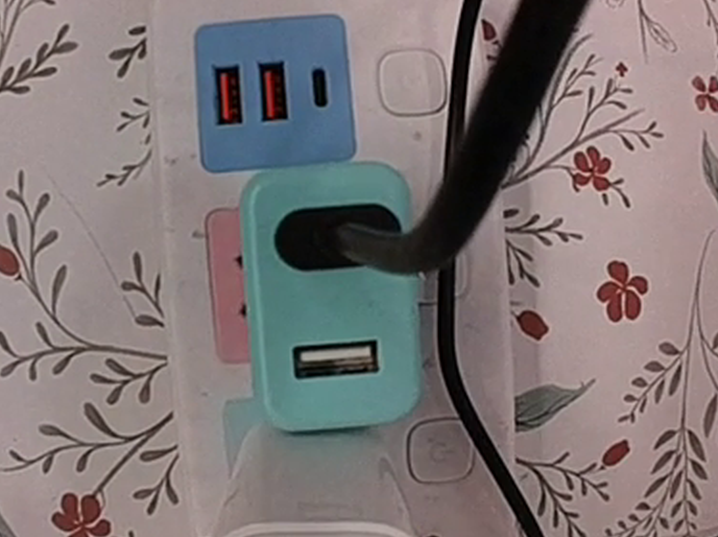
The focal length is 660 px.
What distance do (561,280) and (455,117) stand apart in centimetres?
6.2

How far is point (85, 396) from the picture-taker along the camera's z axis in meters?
0.167

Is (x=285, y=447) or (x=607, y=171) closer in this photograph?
(x=285, y=447)

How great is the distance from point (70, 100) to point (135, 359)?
0.241 feet

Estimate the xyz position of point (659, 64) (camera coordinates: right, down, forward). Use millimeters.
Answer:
(92, -60, 178)

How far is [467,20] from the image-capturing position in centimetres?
14.3

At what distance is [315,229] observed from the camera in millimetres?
94

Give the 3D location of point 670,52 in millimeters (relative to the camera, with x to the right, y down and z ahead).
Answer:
(97, -64, 178)

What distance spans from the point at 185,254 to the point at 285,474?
0.068m

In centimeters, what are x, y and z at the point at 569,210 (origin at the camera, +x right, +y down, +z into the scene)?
(5.9, -1.6, 17.7)

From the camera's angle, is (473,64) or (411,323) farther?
(473,64)

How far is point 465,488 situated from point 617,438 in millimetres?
62

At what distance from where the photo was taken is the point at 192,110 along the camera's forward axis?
13.8 cm

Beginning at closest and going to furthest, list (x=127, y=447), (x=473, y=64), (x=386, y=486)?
(x=386, y=486) < (x=473, y=64) < (x=127, y=447)

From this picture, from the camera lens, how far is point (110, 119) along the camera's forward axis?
165 mm

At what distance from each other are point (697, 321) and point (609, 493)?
5.8 centimetres

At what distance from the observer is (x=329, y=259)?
9.4cm

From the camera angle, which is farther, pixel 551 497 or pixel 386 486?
pixel 551 497

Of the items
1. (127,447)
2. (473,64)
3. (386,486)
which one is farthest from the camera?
(127,447)

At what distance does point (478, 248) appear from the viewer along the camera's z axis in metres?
0.145

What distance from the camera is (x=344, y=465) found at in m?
0.089

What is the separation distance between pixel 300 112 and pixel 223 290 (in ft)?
0.139

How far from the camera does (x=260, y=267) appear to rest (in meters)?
0.094
